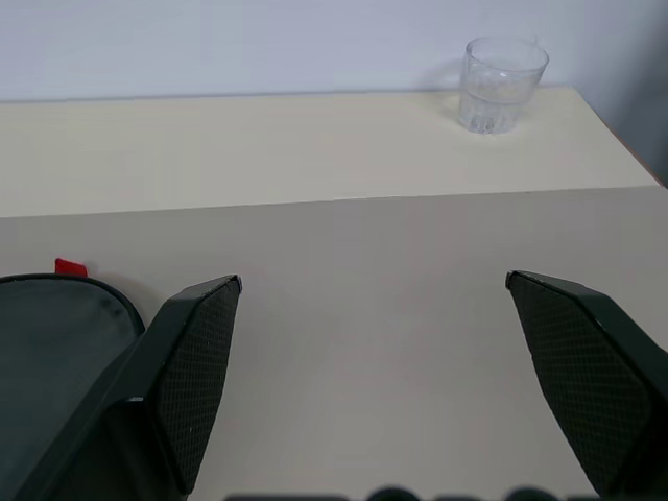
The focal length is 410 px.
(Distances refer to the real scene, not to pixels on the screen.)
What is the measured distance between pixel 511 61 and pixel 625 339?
0.518m

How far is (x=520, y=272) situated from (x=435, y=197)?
0.294 m

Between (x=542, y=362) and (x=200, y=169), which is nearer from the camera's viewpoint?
(x=542, y=362)

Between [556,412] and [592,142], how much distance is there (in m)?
0.503

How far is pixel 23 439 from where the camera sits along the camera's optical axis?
23.5 centimetres

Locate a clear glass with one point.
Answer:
(503, 85)

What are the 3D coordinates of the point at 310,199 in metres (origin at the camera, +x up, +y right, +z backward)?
(0.048, -0.018, -0.393)

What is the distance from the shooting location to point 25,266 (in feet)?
1.048

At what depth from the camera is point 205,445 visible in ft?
0.255

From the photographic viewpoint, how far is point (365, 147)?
448mm

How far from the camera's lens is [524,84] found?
455mm

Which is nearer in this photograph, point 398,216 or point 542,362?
point 542,362

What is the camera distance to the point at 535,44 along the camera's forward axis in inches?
19.55

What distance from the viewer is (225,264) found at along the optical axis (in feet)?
1.068

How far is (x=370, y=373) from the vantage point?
0.889 feet

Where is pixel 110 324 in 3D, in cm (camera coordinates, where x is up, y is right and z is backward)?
(-5.0, -15.0, -28.0)

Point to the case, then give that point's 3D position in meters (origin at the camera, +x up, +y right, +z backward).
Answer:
(47, 334), at (-0.057, -0.191, -0.276)

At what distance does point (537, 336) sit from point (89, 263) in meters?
0.329

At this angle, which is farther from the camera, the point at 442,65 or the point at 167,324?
the point at 442,65
